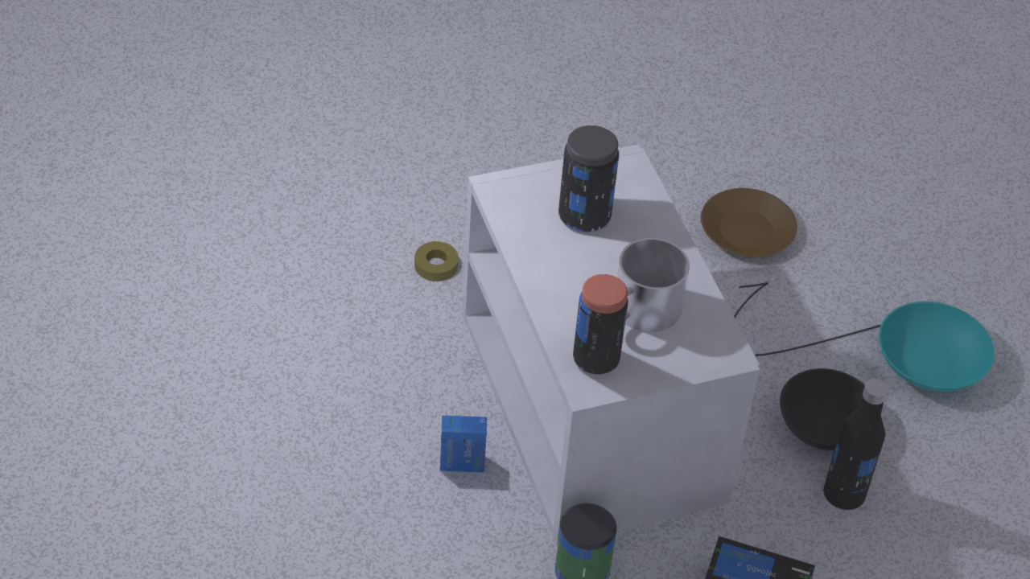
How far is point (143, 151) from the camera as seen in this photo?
9.909 feet

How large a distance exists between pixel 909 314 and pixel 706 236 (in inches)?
13.51

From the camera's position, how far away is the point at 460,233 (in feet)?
9.621

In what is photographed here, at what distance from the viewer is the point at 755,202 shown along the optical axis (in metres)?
2.997

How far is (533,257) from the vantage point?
8.222 ft

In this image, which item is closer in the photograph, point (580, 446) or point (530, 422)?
point (580, 446)

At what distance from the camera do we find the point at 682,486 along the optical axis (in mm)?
2536

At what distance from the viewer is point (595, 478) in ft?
8.046

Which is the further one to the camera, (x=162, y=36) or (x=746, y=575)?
(x=162, y=36)

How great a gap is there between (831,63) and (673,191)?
446 mm

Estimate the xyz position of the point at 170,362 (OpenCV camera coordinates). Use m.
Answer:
(-0.501, 0.106, 2.725)

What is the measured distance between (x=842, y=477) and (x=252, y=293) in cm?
91.7

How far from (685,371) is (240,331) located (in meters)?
0.734

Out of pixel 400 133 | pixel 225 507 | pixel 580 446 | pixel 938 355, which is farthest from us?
pixel 400 133

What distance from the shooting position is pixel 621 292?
2293 millimetres

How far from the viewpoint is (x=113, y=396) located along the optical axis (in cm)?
267.6

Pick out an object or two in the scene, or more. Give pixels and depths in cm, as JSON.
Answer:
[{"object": "bowl", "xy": [936, 346], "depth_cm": 281.9}]

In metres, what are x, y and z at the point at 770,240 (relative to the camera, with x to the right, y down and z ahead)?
(0.402, -0.078, 2.953)
